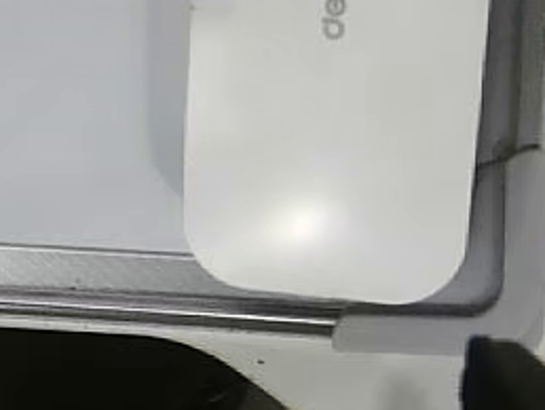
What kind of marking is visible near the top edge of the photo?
Grey printed letters
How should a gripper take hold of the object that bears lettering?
It should grasp the object gently by its opposite long sides and lift it clear of the raised frame.
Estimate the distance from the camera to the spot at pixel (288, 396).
Maybe 27.1 centimetres.
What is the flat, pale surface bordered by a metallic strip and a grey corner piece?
A framed board, apparently a whiteboard
